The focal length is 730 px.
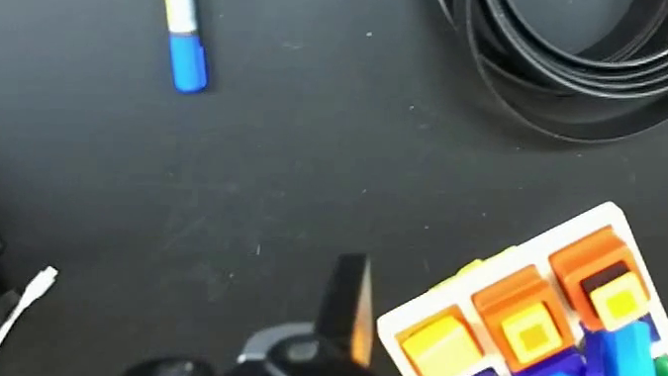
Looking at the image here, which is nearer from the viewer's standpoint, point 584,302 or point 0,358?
point 584,302

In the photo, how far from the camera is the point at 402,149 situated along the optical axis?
0.530m

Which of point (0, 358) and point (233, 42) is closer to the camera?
point (233, 42)

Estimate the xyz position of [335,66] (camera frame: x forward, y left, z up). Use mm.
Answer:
(509, -2, 84)

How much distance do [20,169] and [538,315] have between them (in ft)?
1.237

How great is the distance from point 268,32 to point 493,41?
151 mm

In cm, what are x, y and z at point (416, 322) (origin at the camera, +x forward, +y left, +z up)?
(55.9, -6.4, -10.4)

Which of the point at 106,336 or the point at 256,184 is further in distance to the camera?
the point at 106,336

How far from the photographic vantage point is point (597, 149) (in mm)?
532

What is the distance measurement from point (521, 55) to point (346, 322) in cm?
34.4

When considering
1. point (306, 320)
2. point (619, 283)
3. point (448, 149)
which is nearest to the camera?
point (619, 283)

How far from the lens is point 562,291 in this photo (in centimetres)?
53.8

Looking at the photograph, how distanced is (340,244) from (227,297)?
0.096m

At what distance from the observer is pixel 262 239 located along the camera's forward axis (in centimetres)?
55.2

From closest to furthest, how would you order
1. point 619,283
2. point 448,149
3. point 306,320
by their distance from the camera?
point 619,283 < point 448,149 < point 306,320

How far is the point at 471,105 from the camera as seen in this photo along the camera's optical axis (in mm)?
520

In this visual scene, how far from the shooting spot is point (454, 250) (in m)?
0.559

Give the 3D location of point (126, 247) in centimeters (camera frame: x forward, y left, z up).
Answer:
(55.1, 14.8, -4.4)

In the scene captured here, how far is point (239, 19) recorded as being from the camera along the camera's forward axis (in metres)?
0.498

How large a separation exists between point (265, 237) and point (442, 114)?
16.0cm

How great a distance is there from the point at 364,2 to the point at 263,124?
110mm

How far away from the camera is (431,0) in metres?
0.495

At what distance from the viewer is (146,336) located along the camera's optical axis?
578 mm
